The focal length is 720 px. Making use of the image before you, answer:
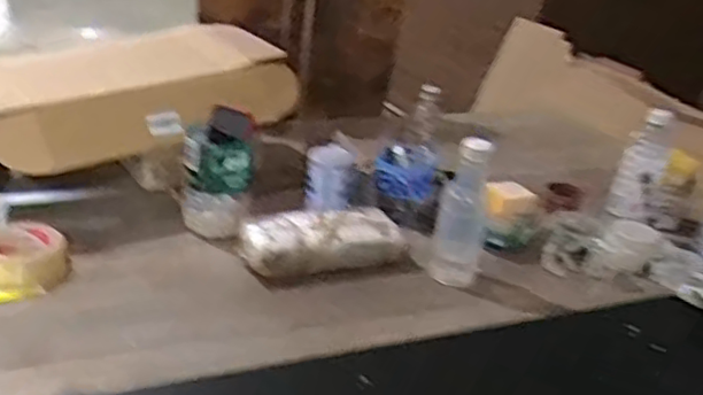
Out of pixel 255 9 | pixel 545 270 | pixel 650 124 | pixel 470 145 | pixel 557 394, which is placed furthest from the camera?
pixel 255 9

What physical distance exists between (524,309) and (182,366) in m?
0.519

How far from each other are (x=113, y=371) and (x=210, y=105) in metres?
0.487

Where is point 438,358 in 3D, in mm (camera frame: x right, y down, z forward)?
(81, 152, 670)

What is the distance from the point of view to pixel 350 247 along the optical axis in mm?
1075

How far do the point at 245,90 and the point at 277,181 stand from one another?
21.3cm

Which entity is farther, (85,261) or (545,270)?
(545,270)

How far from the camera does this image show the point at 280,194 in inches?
53.59

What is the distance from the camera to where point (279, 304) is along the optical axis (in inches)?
39.48

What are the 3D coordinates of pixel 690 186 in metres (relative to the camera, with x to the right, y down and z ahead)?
(0.646, -0.019, 1.402)

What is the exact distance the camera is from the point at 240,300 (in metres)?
1.001

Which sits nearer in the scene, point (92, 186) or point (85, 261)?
point (85, 261)

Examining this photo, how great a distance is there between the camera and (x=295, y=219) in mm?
1081

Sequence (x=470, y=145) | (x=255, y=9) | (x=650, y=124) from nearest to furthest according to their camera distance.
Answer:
(x=470, y=145)
(x=650, y=124)
(x=255, y=9)

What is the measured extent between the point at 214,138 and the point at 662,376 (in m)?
0.688

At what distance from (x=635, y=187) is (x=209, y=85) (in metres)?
0.770

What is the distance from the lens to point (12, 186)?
3.940 feet

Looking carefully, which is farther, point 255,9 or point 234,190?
point 255,9

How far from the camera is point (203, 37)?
1.313 metres

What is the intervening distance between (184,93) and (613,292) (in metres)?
0.761

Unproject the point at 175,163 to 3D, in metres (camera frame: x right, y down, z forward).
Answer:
(-0.301, -0.057, 1.214)

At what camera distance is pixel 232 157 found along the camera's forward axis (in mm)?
1067

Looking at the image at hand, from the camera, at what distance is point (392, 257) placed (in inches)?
42.95
